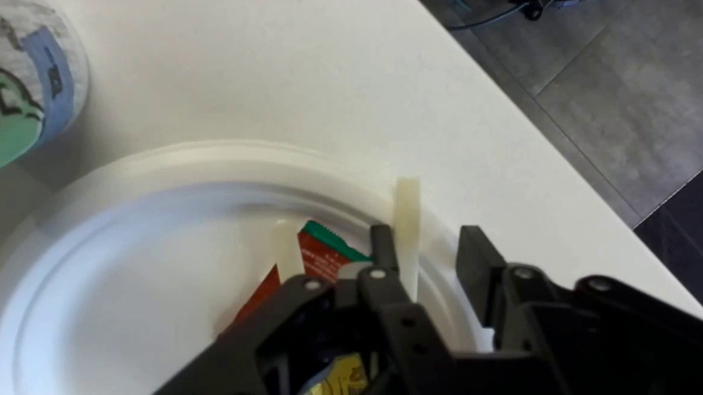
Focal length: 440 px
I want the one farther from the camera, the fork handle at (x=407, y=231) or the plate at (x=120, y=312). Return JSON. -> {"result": "plate"}
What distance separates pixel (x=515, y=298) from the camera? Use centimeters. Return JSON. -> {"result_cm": 11.5}
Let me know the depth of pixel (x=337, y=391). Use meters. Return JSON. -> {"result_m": 0.194}
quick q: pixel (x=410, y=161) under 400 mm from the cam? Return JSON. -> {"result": true}
